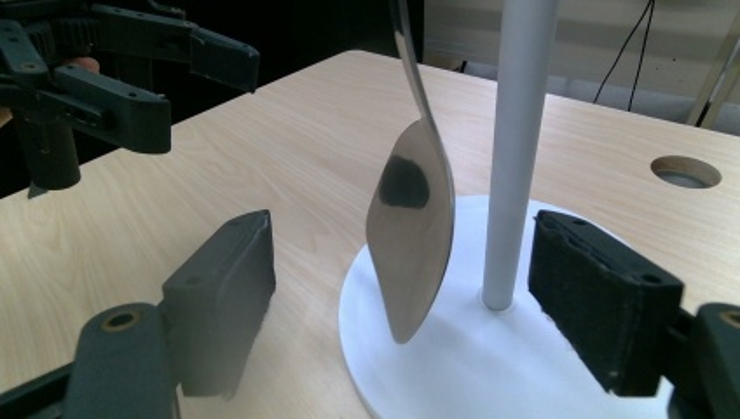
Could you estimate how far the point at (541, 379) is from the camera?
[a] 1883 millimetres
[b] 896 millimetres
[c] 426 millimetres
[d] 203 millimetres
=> d
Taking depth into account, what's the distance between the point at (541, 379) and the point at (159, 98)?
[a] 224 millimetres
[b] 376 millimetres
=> a
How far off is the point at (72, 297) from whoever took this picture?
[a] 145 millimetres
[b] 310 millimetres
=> b
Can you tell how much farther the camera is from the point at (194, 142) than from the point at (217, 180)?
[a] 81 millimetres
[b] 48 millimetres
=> a
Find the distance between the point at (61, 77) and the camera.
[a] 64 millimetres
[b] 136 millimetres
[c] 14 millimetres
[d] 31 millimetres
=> b
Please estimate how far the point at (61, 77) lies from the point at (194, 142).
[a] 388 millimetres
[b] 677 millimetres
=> a
